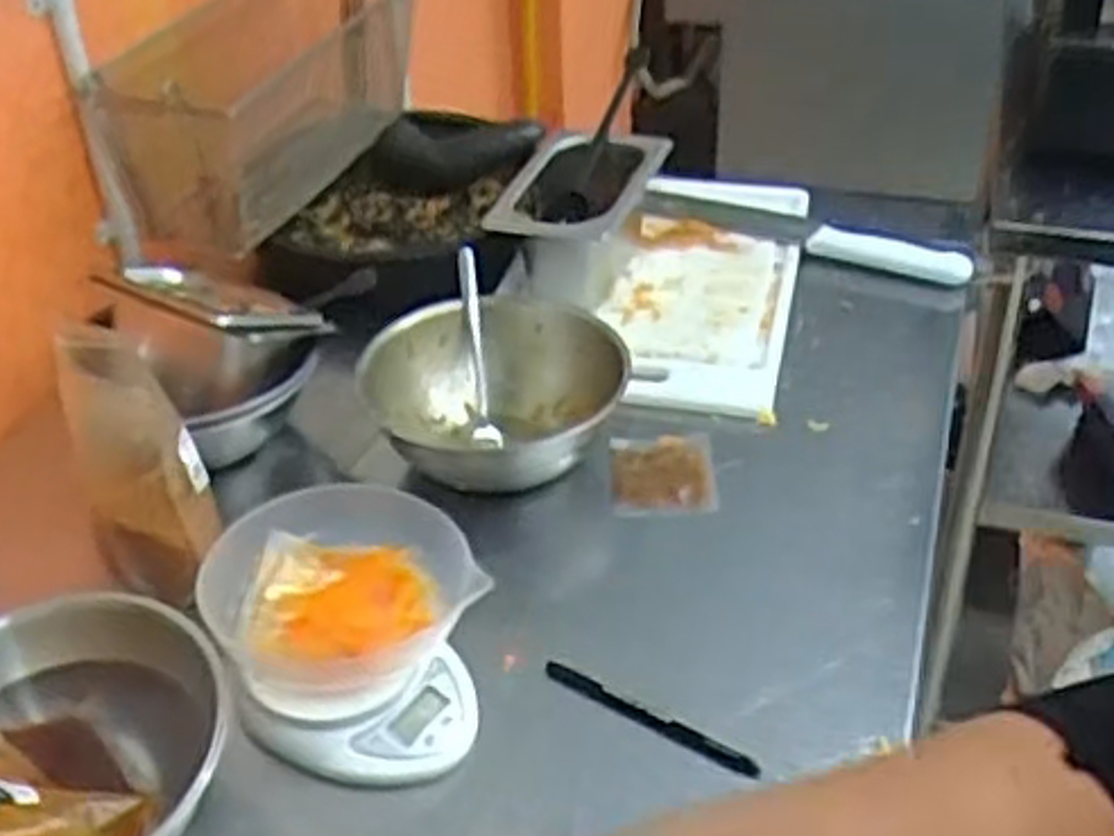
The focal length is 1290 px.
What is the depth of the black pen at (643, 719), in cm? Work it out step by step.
Opposite edges: (544, 666), (761, 775)
Actual size parallel to the image plane ~ 14.1 cm
Apparent size = sqrt((761 - 544)**2 + (775 - 666)**2) = 243 px
Distance from the camera = focal length * actual size / apparent size = 1290 * 14.1 / 243 = 74.9 cm
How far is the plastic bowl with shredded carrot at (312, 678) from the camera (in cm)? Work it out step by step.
Opposite edges: (422, 500), (248, 692)
Actual size parallel to the image plane ~ 15.9 cm
Apparent size = sqrt((422 - 248)**2 + (692 - 500)**2) = 259 px
Distance from the camera = focal length * actual size / apparent size = 1290 * 15.9 / 259 = 79.2 cm
